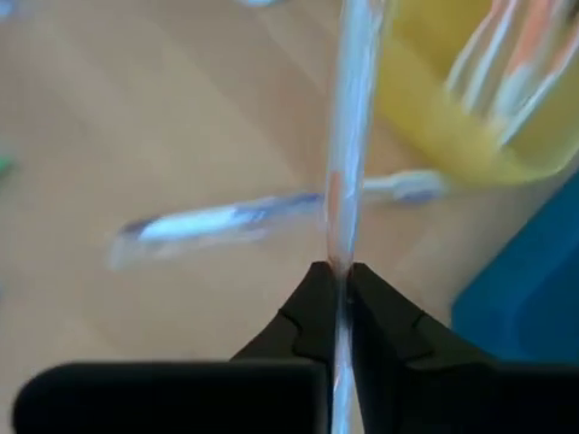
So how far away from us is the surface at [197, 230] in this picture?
21.6 centimeters

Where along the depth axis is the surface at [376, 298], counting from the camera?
8.2 centimeters

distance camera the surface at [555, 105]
24.4 centimeters

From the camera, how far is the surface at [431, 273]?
23.6 centimeters

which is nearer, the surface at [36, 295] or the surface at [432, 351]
the surface at [432, 351]

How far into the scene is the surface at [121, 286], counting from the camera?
21.1 centimeters

